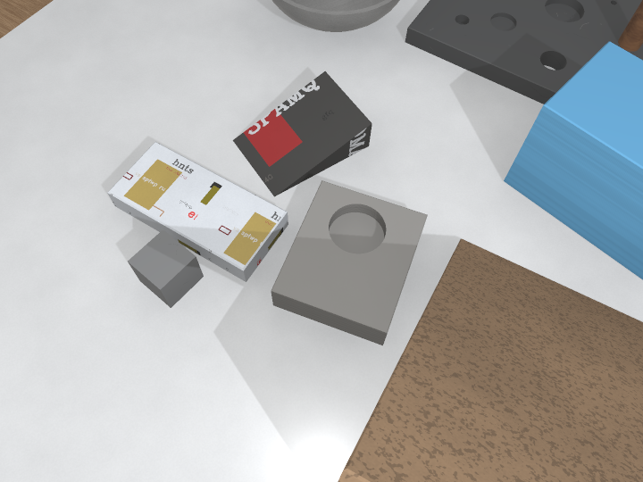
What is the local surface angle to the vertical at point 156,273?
approx. 90 degrees
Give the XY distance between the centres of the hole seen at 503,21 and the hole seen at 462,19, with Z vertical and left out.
approx. 27 millimeters
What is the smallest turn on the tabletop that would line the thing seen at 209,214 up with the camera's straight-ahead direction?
approx. 61 degrees
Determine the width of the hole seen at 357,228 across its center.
approx. 29 millimeters
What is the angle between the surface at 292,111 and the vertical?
approx. 73 degrees
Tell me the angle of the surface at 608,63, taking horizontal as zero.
approx. 0 degrees
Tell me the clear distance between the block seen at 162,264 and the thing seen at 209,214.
approx. 5 millimeters
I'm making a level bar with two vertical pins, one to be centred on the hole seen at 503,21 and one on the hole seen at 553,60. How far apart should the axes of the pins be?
approx. 43 millimeters
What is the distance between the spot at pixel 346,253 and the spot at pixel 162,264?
approx. 89 millimeters
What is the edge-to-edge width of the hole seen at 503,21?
approx. 17 millimeters
